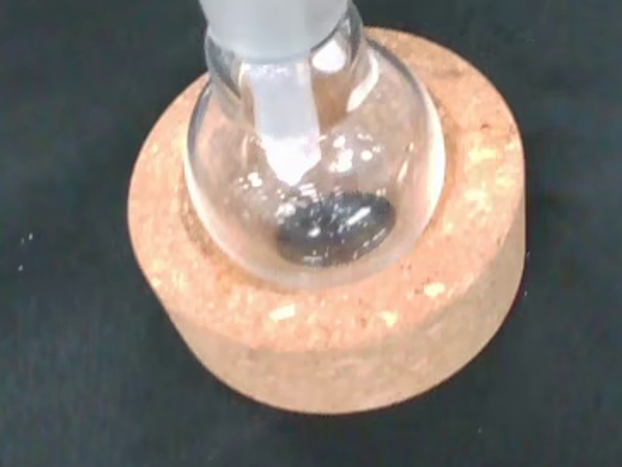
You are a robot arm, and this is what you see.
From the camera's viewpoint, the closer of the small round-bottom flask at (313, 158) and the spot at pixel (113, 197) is the small round-bottom flask at (313, 158).
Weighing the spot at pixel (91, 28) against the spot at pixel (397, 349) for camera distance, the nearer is the spot at pixel (397, 349).
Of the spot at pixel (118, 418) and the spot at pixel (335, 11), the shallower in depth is the spot at pixel (335, 11).
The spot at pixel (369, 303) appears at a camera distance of 0.185 meters.
